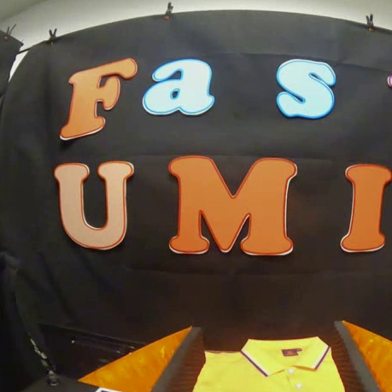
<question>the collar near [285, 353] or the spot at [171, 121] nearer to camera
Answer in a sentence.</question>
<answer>I'd say the collar near [285, 353].</answer>
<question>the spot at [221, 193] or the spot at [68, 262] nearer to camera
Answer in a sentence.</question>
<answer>I'd say the spot at [221, 193].</answer>
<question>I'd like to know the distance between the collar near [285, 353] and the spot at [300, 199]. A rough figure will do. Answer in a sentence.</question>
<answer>It comes to 0.49 metres.</answer>
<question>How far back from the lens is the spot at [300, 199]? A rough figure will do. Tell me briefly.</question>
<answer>Maybe 0.76 metres.</answer>
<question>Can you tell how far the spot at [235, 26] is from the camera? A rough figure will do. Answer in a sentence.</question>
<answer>The camera is 0.86 metres from the spot at [235, 26].</answer>
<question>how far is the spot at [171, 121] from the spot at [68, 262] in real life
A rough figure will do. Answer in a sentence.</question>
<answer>It's about 0.66 metres.</answer>
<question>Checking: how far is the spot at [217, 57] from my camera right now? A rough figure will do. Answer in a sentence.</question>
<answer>It's 0.86 metres away.</answer>
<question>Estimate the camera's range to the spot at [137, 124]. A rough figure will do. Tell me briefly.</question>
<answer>Somewhere near 0.87 metres.</answer>
